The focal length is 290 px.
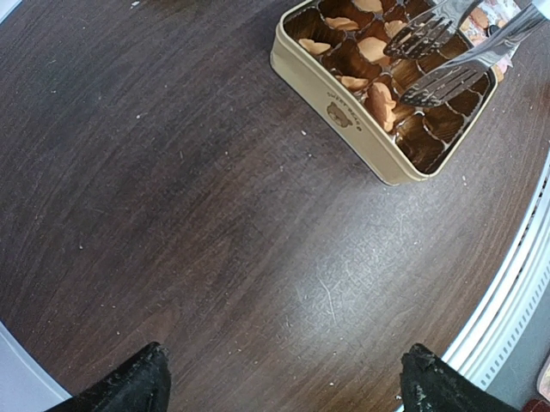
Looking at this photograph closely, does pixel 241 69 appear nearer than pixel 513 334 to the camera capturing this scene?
Yes

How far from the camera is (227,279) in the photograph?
0.241 meters

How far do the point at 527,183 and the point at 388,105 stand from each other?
28.2 centimetres

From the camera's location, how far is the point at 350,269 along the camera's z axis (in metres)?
0.259

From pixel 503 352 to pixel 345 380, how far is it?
0.250m

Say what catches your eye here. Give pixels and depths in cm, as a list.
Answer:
- tan tin (344,112): 22.3 cm

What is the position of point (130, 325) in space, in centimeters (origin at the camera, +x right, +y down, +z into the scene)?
(-13.9, 10.1, 22.6)

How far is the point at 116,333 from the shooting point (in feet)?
0.732

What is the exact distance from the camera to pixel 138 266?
22.9 centimetres

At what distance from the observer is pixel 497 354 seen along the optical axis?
11.48 inches

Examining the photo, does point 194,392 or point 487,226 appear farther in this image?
point 487,226

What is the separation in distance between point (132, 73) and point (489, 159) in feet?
1.350

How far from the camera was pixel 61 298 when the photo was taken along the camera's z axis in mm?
214

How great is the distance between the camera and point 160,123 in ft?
0.766

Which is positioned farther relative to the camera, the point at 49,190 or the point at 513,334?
the point at 513,334

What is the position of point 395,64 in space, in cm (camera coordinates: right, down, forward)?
(10.4, -13.8, 22.7)

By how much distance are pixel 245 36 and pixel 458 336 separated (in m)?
0.407

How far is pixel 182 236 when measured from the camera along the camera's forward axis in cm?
23.6
